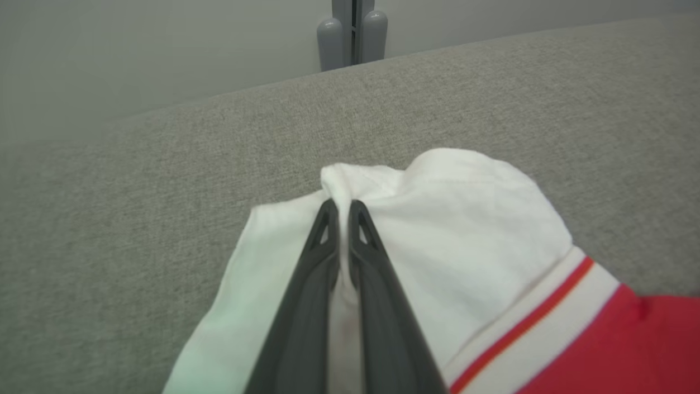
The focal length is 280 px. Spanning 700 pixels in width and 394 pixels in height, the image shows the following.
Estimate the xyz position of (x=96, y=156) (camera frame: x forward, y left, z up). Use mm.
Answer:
(151, 146, 23)

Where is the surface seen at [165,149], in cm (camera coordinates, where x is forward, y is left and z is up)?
(15.0, 10.4, 2.7)

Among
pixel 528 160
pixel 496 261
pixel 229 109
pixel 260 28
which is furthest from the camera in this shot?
pixel 260 28

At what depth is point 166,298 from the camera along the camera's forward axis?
10.8cm

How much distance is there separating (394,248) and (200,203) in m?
0.093

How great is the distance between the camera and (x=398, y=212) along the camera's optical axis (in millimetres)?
112

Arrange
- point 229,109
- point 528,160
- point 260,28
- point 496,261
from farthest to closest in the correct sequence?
point 260,28, point 229,109, point 528,160, point 496,261

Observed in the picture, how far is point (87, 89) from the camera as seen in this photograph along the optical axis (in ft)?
1.265

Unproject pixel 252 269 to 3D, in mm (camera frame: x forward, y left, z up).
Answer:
(108, 38, -28)

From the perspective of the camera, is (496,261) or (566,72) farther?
(566,72)

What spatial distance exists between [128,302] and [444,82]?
19.6cm

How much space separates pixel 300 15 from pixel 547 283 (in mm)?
419

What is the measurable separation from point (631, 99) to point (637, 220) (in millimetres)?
88

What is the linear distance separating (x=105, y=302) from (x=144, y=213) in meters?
0.041

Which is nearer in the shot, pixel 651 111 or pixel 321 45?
pixel 651 111

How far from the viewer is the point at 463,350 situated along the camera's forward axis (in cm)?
9.3

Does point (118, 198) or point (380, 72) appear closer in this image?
point (118, 198)

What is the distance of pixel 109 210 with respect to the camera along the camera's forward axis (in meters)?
0.130

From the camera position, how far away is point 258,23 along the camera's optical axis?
1.198ft

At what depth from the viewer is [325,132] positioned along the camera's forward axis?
0.149 metres

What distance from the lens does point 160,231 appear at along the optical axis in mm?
123

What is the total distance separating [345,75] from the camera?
7.00 inches

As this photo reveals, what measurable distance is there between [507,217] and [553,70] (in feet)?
0.416
